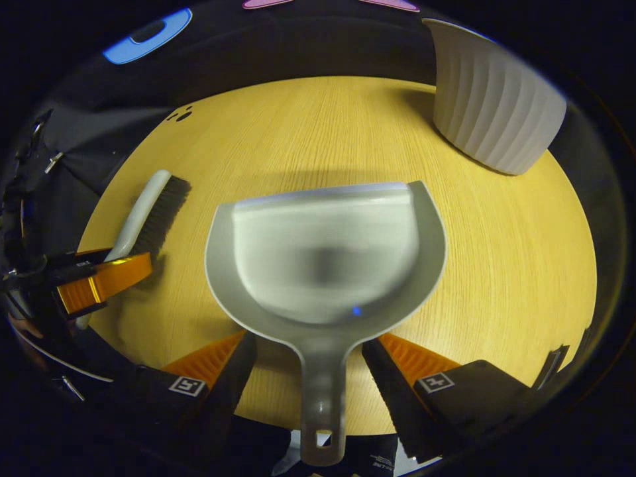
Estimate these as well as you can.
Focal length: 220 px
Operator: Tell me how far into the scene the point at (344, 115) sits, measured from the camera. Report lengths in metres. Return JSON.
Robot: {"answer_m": 0.293}
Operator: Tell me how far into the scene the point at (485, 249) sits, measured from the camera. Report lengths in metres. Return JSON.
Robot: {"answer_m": 0.179}
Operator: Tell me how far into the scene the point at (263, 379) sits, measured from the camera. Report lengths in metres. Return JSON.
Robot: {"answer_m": 0.148}
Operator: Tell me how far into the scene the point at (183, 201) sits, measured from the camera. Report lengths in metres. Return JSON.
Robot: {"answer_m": 0.257}
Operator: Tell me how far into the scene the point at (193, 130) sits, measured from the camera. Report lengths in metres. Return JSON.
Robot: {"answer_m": 0.351}
